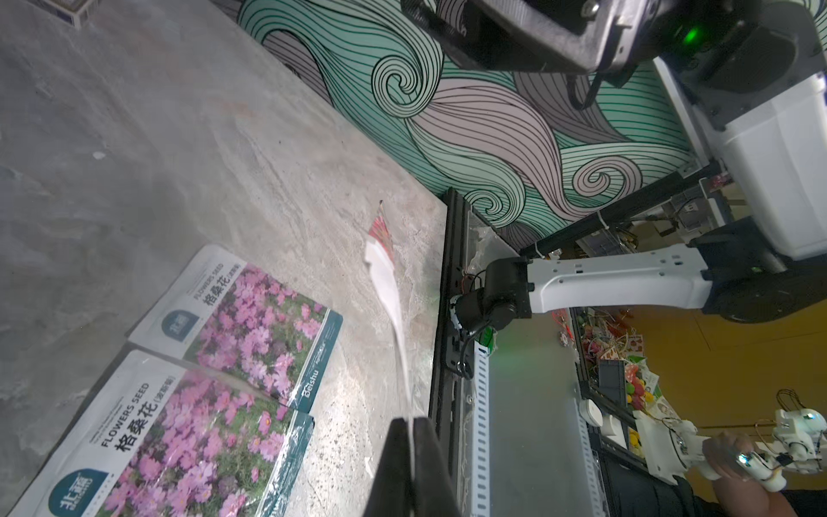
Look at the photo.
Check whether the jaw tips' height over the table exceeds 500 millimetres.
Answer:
no
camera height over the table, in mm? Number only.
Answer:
333
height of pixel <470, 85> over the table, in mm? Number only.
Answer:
166
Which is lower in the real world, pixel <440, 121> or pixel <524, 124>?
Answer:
pixel <440, 121>
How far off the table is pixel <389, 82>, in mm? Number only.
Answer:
67
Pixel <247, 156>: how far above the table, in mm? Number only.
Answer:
0
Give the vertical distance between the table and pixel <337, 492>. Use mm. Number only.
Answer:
0
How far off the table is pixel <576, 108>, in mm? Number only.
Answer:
275
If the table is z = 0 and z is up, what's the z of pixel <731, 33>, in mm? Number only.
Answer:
395
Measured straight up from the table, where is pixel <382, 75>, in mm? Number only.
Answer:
67
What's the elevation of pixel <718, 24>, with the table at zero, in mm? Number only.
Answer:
393
